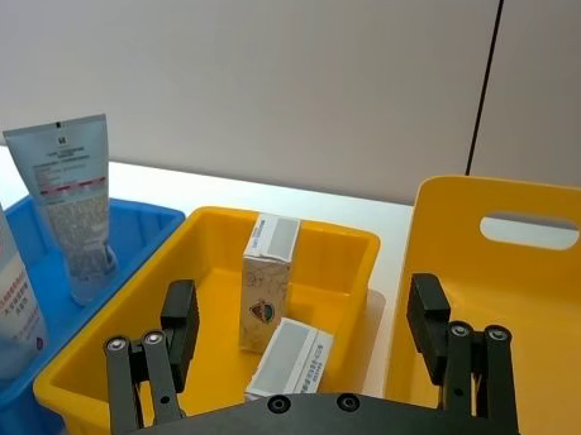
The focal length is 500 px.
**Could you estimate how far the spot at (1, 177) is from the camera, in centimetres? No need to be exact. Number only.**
69

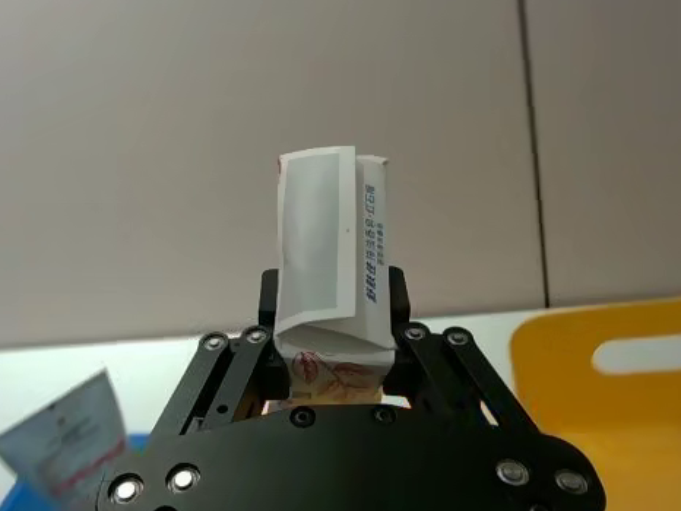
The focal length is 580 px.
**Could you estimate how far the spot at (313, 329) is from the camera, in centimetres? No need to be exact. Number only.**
15

